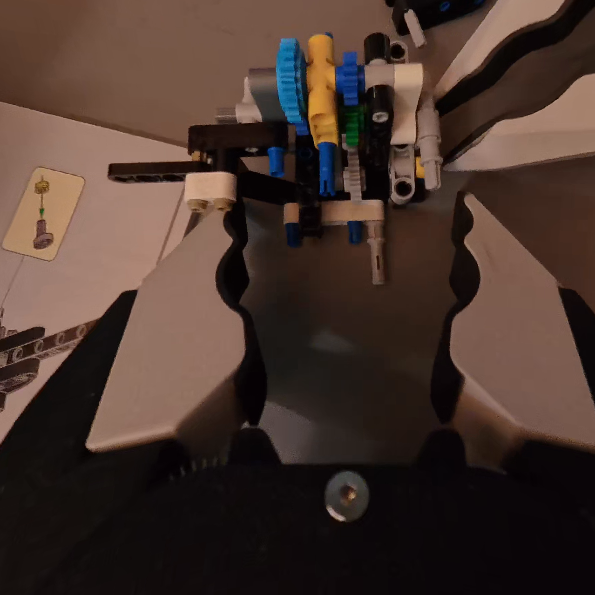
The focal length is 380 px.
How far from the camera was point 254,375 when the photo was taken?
0.078 meters

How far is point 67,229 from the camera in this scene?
0.161 m

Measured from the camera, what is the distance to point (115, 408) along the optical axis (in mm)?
74

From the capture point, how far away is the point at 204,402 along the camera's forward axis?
0.238ft

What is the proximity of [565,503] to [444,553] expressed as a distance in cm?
2.0

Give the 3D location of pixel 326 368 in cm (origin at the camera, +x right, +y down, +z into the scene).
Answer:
(1.2, 2.5, 14.5)

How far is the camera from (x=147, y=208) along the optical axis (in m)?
0.157

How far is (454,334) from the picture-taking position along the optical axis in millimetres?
77

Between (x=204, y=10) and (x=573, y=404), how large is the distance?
0.657 ft

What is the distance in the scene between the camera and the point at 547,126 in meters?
0.093

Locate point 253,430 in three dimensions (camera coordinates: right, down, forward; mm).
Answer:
(-6, 21, 67)

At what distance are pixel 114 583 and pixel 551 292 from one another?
0.092m

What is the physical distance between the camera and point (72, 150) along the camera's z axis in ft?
0.533

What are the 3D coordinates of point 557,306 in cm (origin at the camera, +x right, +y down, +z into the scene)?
(6.0, 0.2, 7.9)

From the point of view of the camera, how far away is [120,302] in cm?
9.4
